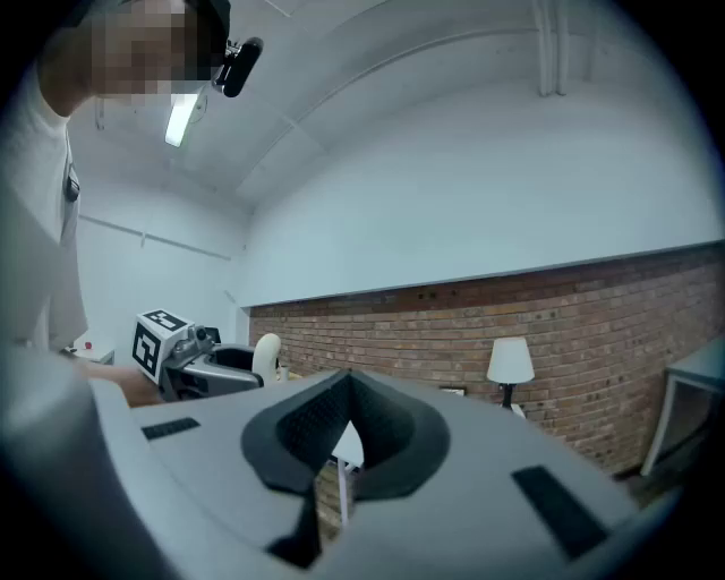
Query: Distance of pixel (x=370, y=193) from the lens? No need to be exact.
Result: 115 cm
Query: Distance of pixel (x=304, y=158) from the lens? No need to be exact.
Result: 174 cm
Query: Distance of pixel (x=385, y=261) from the lens? No need to be exact.
Result: 100 cm
Query: Distance of pixel (x=256, y=267) from the lens? No need to be exact.
Result: 194 cm
Query: Distance of pixel (x=454, y=261) from the lens? No need to be exact.
Result: 79 cm
Query: Distance of pixel (x=387, y=257) from the lens? No need to be exact.
Result: 100 cm
Query: What's the camera depth reading for pixel (x=364, y=201)? No need to be exact.
Result: 117 cm
